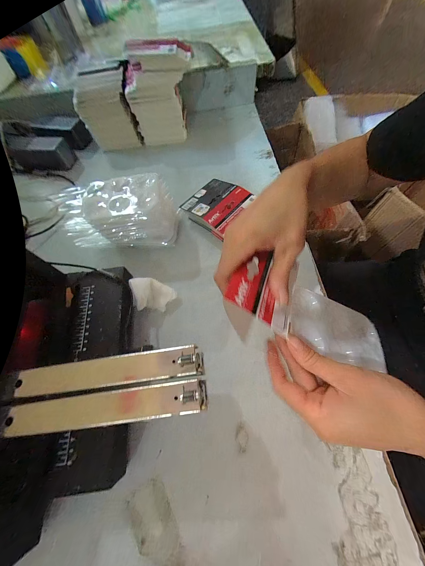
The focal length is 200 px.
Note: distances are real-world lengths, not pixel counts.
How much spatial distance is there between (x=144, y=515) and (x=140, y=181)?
0.439m

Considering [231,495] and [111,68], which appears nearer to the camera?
[231,495]

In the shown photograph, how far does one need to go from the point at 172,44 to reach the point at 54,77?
16.26 inches

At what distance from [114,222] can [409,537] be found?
525 mm

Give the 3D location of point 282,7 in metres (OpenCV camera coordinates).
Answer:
(0.478, -1.881, 1.398)

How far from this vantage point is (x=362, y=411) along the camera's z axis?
0.144 metres

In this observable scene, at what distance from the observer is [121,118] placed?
47.3 cm

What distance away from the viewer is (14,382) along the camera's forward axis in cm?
19.9

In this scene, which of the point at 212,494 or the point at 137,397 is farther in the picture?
the point at 212,494

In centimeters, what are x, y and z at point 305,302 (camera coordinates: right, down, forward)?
(10.3, 2.1, 22.7)

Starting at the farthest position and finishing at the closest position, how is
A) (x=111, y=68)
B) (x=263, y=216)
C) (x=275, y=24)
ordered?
(x=275, y=24), (x=111, y=68), (x=263, y=216)

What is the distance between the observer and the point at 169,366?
7.24 inches

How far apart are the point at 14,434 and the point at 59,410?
4.1 cm

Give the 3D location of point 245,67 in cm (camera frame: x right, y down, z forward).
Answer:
(8.4, -55.4, 52.6)

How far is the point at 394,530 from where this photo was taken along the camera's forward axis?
8.29 inches

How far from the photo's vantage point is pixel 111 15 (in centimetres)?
80.4

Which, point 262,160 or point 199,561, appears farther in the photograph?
point 262,160

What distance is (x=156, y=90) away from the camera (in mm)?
439

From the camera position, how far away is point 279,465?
0.788 ft

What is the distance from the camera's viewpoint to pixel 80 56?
24.69 inches

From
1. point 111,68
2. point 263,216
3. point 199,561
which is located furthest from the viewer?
point 111,68

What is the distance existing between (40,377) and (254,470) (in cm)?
25.3

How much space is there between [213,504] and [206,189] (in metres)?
0.458
